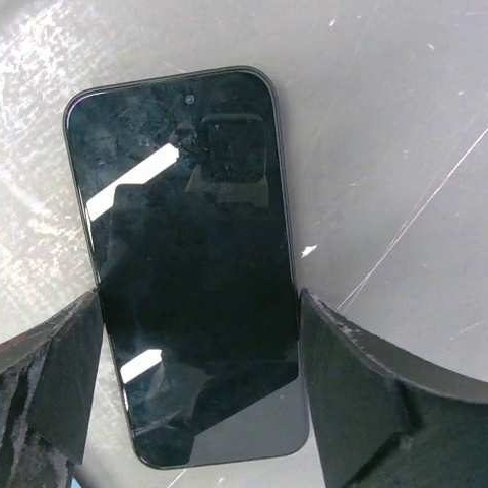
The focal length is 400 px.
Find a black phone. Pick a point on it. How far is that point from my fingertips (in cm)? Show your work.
Where the fingertips would meet: at (204, 301), depth ≈ 14.9 cm
Black phone: at (177, 162), depth ≈ 13.5 cm
Forward = object depth - fingertip depth = 13.5 - 14.9 = -1.4 cm
Right of the fingertips ≈ -0.9 cm
Down from the fingertips ≈ -4.9 cm
Total distance = √(forward² + right² + down²) = √((-1.4)² + (-0.9)² + (-4.9)²) = 5.2 cm
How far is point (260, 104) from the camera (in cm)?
13.1
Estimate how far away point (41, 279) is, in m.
0.150
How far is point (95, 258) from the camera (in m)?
0.142
